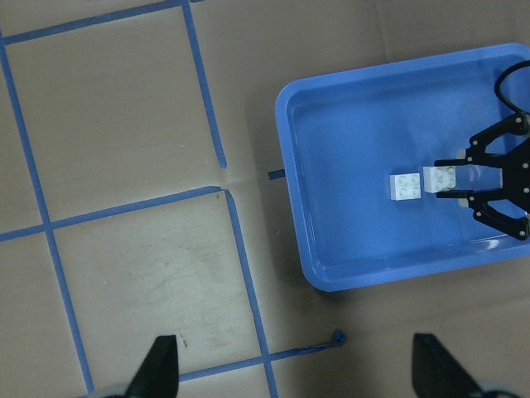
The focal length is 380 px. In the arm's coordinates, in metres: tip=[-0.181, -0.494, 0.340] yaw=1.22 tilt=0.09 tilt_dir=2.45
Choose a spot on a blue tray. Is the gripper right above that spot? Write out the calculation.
Blue tray: at (356, 128)
Spot straight below the gripper: (271, 236)
Error right in the picture: about 0.113 m
Error up in the picture: about 0.139 m
Picture right, in the arm's axes = (cos(yaw), sin(yaw)) = (cos(1.22), sin(1.22)) = (0.344, 0.939)
Picture up, in the arm's axes = (-sin(yaw), cos(yaw)) = (-0.939, 0.344)
Move = error right * picture right + error up * picture up = 0.113 * (0.344, 0.939) + 0.139 * (-0.939, 0.344) = (-0.092, 0.154) m
Goal = tip + move = (-0.181, -0.494) + (-0.092, 0.154) = (-0.273, -0.340) m
Length of the move = sqrt((-0.092)^2 + 0.154^2) = 0.179 m
Lined up (within 0.02 m)? 0.179 >= 0.02, so no
